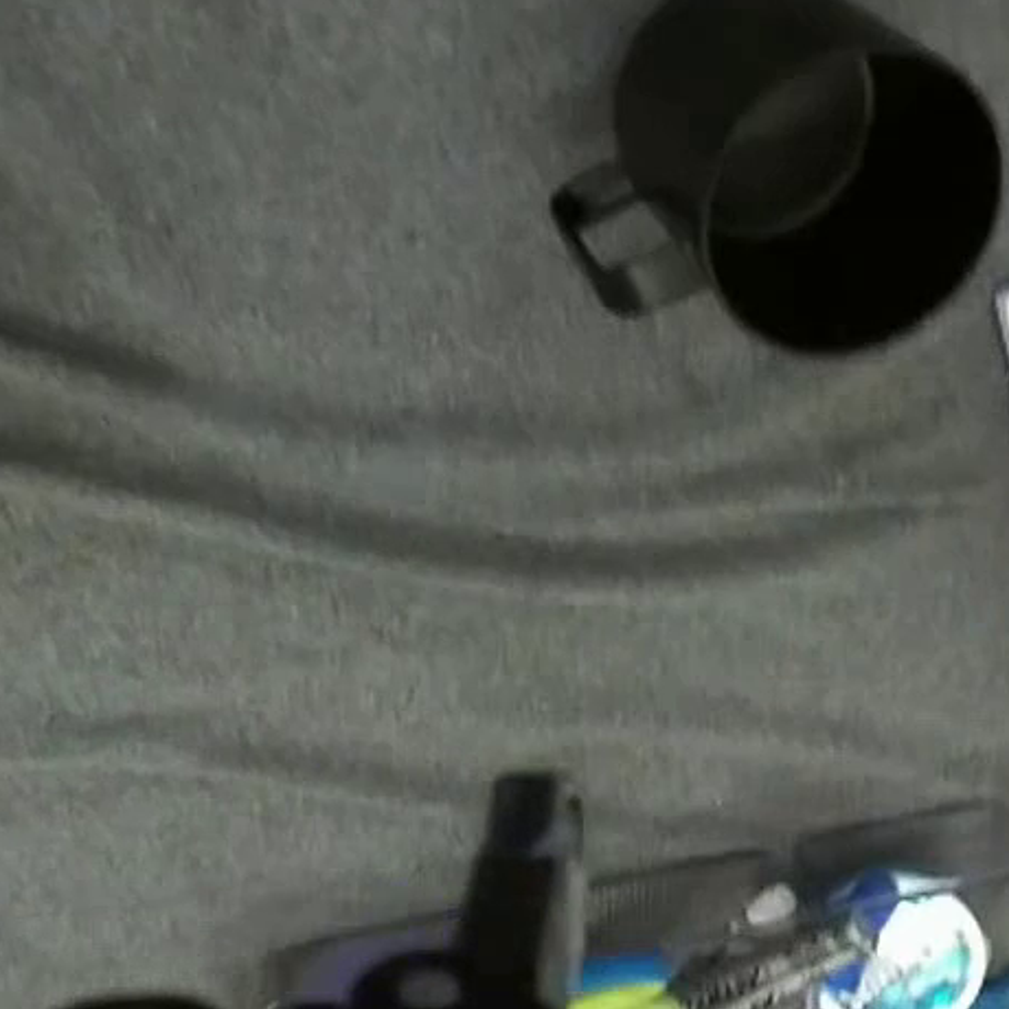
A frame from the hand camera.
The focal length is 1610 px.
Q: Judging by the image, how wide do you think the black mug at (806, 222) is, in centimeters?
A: 11.2
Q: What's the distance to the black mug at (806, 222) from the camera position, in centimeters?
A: 47.1
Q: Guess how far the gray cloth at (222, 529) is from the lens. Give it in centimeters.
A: 50.7
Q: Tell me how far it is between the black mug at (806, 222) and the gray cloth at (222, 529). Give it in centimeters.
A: 20.5
